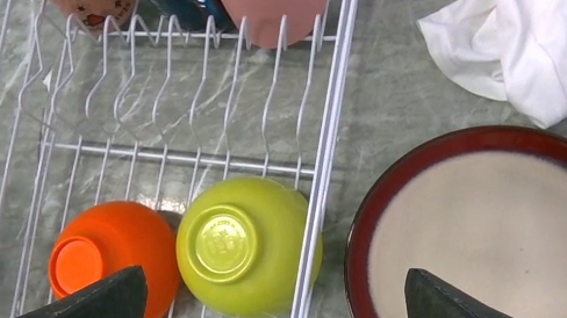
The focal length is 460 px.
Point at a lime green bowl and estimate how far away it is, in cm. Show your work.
Position in the image: (239, 236)
Endpoints: (227, 314), (249, 178)
Size in pixels = sqrt((249 - 227)^2 + (314 - 178)^2) = 138 px
Real size ≈ 9.8 cm
Distance from the camera = focal length * real size / size in pixels = 460 * 9.8 / 138 = 32.7 cm
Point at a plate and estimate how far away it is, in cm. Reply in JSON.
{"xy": [514, 212], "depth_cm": 32.0}
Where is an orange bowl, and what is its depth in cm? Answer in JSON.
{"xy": [113, 236], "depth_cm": 34.1}
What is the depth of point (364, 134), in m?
0.368
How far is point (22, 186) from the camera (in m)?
0.462
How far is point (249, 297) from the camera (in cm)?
30.9
